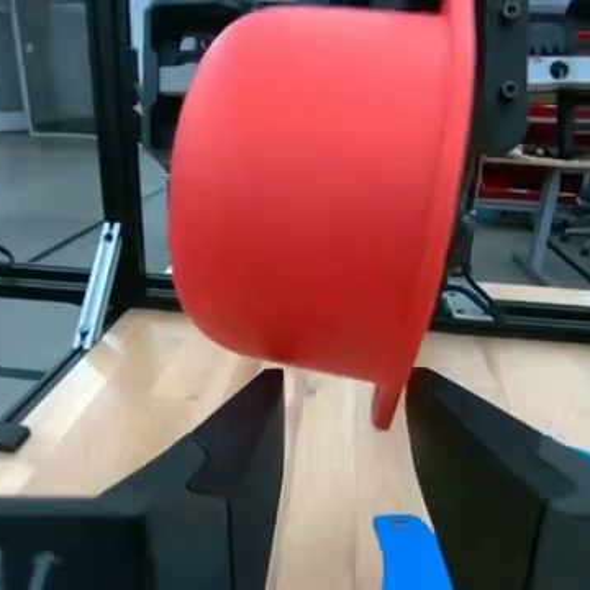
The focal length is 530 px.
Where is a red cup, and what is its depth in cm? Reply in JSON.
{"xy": [317, 163], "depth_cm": 8.4}
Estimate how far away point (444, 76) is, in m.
0.082
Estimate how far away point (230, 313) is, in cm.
9.8
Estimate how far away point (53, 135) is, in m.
5.688
